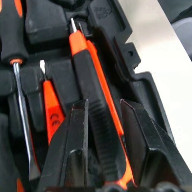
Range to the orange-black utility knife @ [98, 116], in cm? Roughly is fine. 10cm
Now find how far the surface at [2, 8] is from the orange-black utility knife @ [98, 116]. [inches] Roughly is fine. 4in
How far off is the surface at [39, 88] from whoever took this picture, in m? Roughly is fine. 0.11m
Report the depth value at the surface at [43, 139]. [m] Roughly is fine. 0.11m
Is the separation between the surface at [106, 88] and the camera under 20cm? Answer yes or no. yes
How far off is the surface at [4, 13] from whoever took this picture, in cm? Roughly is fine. 12cm
